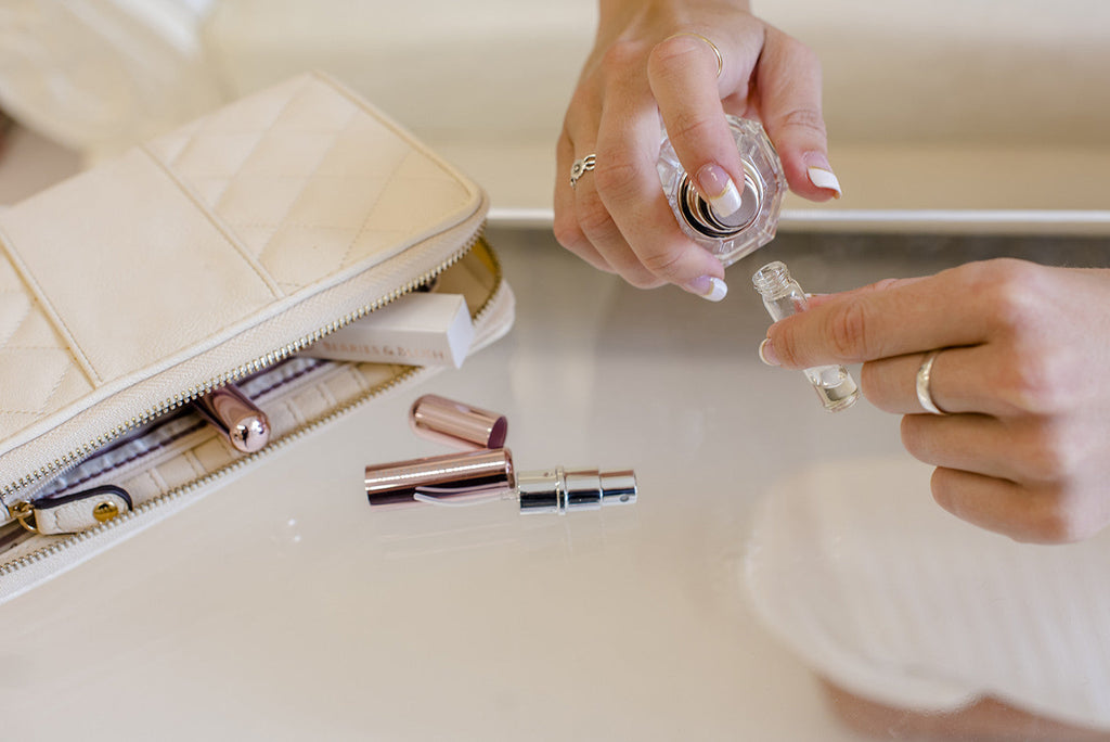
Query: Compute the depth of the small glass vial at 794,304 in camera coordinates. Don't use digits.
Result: Fourteen inches
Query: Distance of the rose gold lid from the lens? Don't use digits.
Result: Fifteen inches
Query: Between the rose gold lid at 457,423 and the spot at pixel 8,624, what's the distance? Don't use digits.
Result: Six inches
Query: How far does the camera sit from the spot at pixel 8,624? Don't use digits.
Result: Fifteen inches
